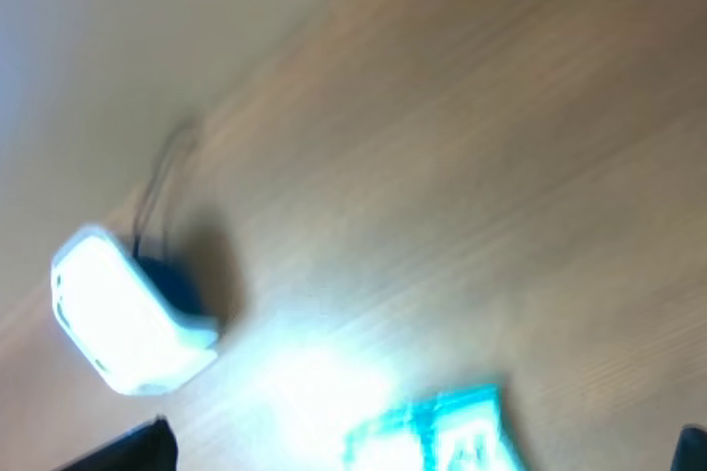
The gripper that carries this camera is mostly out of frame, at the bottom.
Lateral shift needed to align the end effector with the green packet @ <437, 470>? Use mm. A rough figure will do. 9 to the right
Please report the distance between the fingertips and the scanner @ <129, 309>. Use mm. A rough figure will do. Leave out the unit. 414
With 90 mm more along my pointing direction, would I still be short of the green packet @ <437, 470>? yes
How far do you have to raise or lower the gripper, in its own frame, to point straight at the green packet @ <437, 470>? Use mm. A rough figure will do. 236 down
